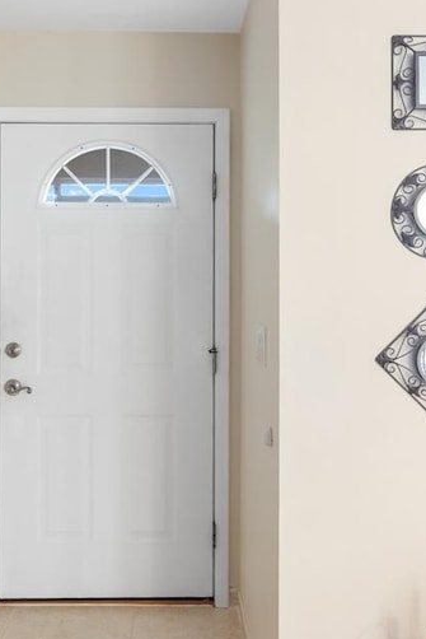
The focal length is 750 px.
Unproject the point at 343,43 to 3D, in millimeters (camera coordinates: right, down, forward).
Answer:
(349, -734, 1986)

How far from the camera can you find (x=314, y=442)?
80.4 inches

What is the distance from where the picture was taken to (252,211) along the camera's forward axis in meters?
2.69

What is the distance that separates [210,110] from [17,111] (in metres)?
0.82

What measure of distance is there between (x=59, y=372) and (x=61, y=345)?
114 mm

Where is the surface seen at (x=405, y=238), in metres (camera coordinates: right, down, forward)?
(0.51, -0.22, 2.02)

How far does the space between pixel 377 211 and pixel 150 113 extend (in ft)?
4.78

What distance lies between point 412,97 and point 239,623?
7.03 feet

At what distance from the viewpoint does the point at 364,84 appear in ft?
6.55

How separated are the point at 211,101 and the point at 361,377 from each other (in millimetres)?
1620

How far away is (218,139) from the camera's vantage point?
3.18 meters

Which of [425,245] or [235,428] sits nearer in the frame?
[425,245]

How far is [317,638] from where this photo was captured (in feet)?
6.76

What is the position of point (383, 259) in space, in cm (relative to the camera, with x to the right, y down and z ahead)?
(45, -16, 202)

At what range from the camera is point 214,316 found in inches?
126

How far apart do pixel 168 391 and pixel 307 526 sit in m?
1.27

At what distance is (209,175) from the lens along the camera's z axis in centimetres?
319

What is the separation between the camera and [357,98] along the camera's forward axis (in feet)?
6.54

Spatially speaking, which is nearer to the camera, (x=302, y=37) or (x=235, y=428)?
(x=302, y=37)

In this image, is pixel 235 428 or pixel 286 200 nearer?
pixel 286 200

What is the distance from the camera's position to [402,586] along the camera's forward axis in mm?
2071
